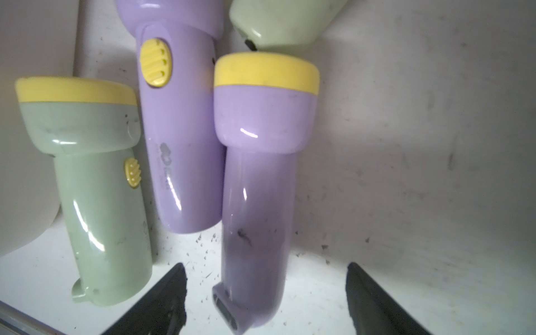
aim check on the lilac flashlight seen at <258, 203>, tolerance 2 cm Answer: no
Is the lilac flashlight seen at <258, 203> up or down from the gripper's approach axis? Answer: up
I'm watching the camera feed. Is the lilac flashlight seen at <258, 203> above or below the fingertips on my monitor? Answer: above
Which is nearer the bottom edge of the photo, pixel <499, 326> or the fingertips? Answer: pixel <499, 326>
